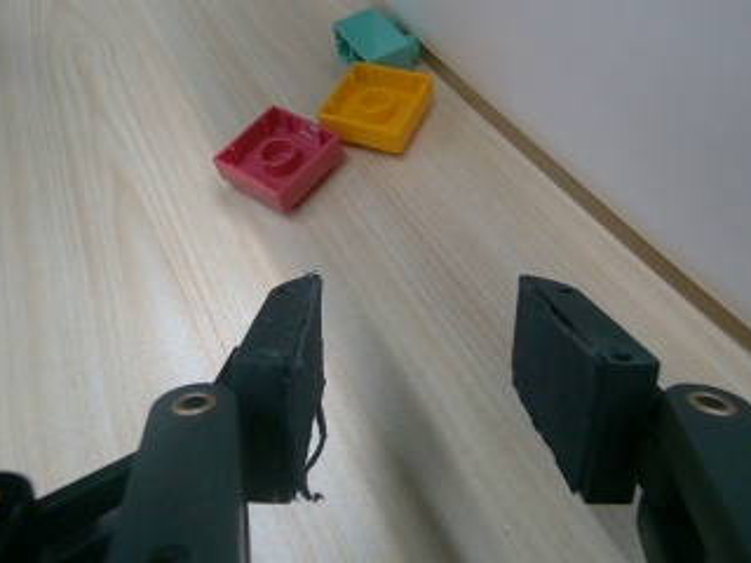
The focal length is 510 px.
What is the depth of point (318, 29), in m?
0.231
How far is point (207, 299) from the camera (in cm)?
15.9
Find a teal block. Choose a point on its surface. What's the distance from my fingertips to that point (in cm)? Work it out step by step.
Where the fingertips would meet: at (414, 310), depth: about 11.2 cm
Teal block: at (369, 41), depth: about 19.7 cm
Ahead = object depth - fingertip depth = 19.7 - 11.2 = 8.5 cm
Right of the fingertips: about -1.1 cm
Down from the fingertips: about -10.0 cm
Distance = sqrt(ahead^2 + right^2 + down^2) = sqrt(8.5^2 + (-1.1)^2 + (-10.0)^2) = 13.2 cm
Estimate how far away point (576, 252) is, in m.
0.154
